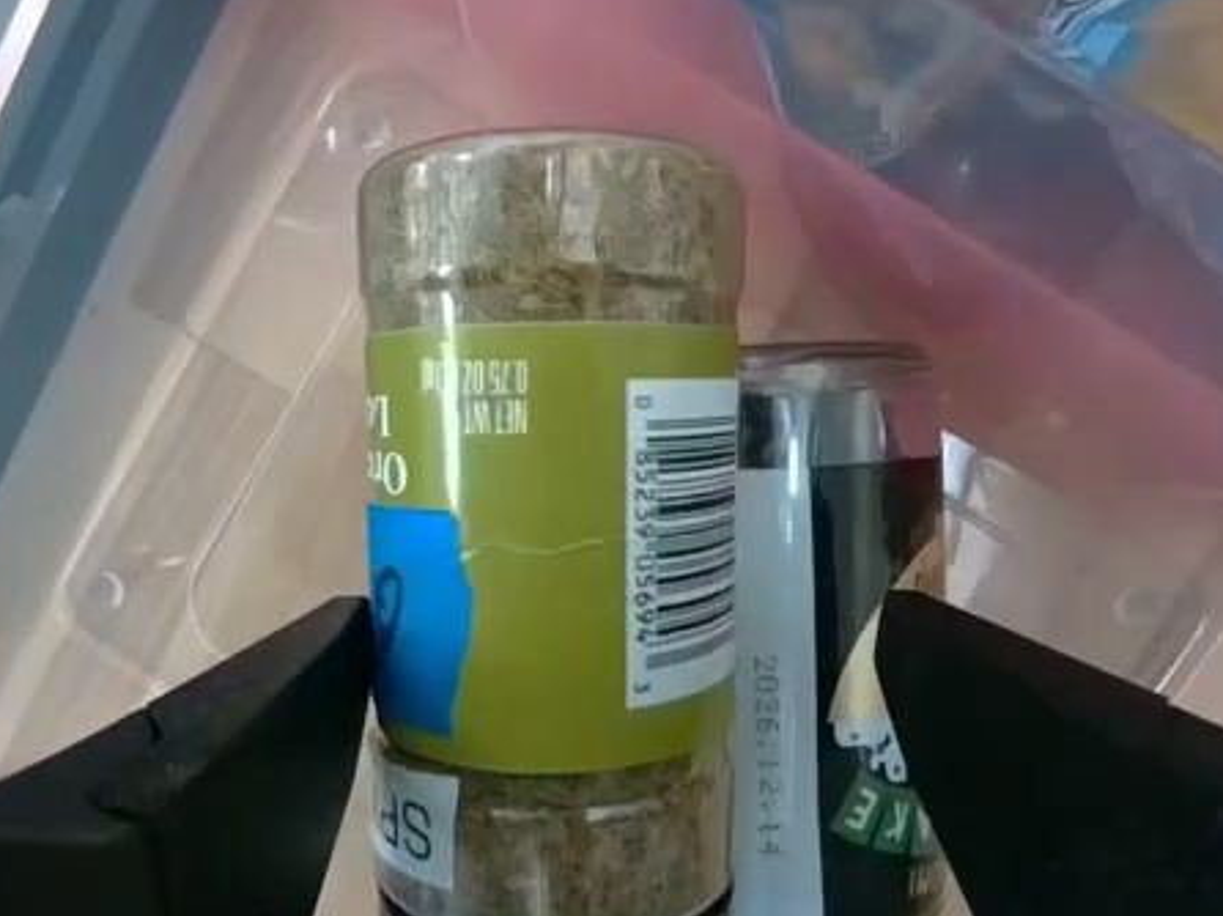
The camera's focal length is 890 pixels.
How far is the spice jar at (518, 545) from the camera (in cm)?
9.5
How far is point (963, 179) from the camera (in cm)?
17.0
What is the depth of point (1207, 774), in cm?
6.2
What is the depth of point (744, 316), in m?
0.177
